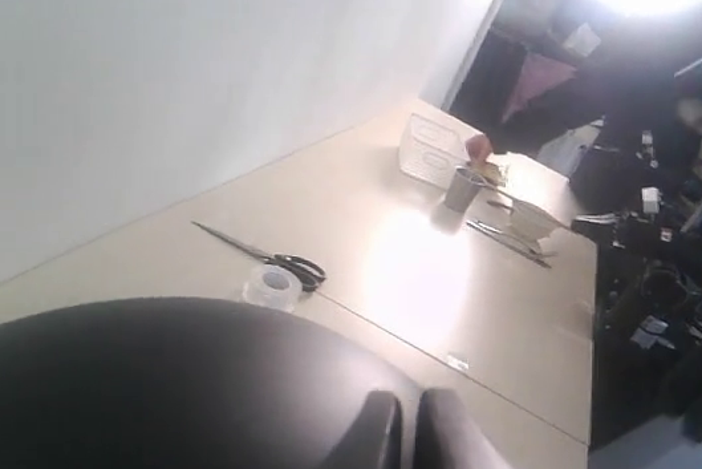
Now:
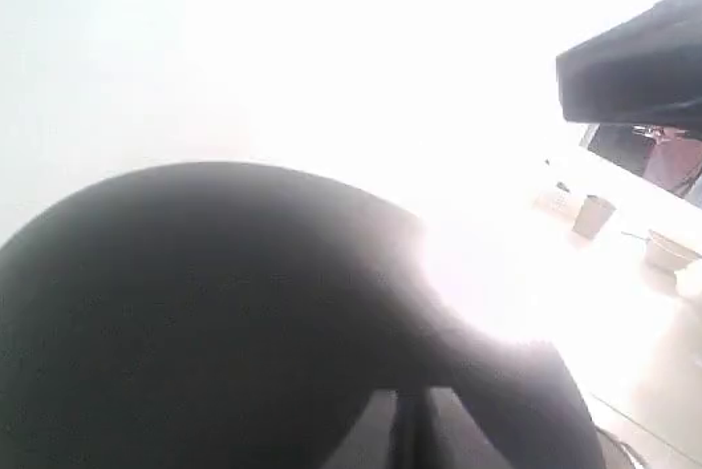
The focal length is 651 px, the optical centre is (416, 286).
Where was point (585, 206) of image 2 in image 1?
[455, 180]
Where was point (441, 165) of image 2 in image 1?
[306, 138]
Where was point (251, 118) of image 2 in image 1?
[88, 106]
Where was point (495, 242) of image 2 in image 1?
[368, 222]
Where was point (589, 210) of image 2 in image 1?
[459, 184]
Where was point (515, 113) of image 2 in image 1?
[379, 80]
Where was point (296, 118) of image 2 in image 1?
[143, 102]
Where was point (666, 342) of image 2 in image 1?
[536, 314]
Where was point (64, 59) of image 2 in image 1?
out of view
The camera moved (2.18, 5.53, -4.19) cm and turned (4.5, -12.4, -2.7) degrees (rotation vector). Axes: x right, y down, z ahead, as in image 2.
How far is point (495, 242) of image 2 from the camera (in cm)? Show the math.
Match in image 1: (368, 222)
Lens distortion: small
Without the rotation = (368, 222) rotated by (-4.5, 12.4, 2.7) degrees = (511, 274)
Shift in y = 274 − 242 = 32 px
Pixels from centre = 274 − 286 = -12 px
Depth = (focal length × move down − pixels from centre × move ahead) ÷ shift = (651 × 5.53 − (-12) × (-4.19)) ÷ 32 = (3600.03 − 50.28) ÷ 32 = 3549.75 ÷ 32 = 110.9 cm
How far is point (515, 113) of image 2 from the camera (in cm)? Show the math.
Match in image 1: (379, 80)
Lens distortion: small
Without the rotation = (379, 80) rotated by (-4.5, 12.4, 2.7) degrees = (529, 135)
Shift in y = 135 − 113 = 22 px
Pixels from centre = 135 − 286 = -151 px
Depth = (focal length × move down − pixels from centre × move ahead) ÷ shift = (651 × 5.53 − (-151) × (-4.19)) ÷ 22 = (3600.03 − 632.69) ÷ 22 = 2967.34 ÷ 22 = 134.9 cm
